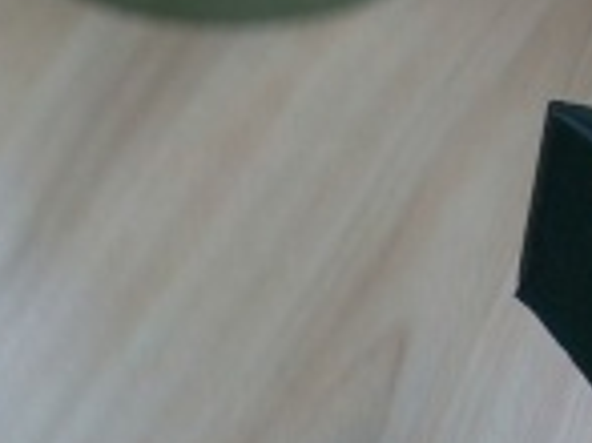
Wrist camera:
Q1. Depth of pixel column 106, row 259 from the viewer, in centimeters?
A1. ~20.0 cm

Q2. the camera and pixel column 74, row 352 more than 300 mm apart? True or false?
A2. false

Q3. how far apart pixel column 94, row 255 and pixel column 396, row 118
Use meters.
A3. ~0.086 m

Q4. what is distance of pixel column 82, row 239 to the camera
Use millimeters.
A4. ~202 mm

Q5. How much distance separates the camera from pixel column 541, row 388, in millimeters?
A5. ~192 mm

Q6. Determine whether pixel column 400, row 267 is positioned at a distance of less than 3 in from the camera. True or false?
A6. false

